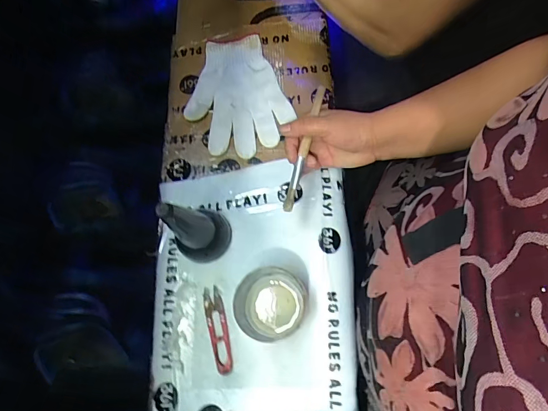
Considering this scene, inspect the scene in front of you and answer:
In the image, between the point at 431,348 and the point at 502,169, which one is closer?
the point at 502,169

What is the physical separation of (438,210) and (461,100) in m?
0.142

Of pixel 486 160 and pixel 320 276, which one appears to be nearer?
pixel 486 160

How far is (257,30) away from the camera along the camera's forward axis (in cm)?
59.2

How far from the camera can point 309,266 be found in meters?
0.478

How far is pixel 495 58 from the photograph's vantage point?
39.9 cm

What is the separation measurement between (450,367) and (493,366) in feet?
0.282

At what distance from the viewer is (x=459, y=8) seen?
0.487m

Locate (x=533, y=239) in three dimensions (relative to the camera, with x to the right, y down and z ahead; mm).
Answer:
(143, 19, 197)

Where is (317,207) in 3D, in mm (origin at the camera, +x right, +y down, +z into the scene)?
(60, 3, 500)

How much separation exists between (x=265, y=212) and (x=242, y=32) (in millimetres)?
297

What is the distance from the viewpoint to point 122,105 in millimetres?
638

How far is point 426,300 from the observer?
30.4 centimetres

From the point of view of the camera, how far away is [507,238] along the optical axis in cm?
21.6

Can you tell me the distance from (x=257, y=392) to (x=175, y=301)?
0.150 meters

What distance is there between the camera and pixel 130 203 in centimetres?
58.2

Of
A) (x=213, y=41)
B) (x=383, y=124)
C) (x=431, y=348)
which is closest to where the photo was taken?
(x=431, y=348)

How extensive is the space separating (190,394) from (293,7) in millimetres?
595

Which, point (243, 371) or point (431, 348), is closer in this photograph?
point (431, 348)

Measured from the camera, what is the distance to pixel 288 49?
58.1cm

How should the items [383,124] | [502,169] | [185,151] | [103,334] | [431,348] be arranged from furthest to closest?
[185,151] > [103,334] > [383,124] > [431,348] > [502,169]

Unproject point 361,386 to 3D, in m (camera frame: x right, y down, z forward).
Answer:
(0.114, 0.235, 0.478)

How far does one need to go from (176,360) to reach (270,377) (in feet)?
0.380
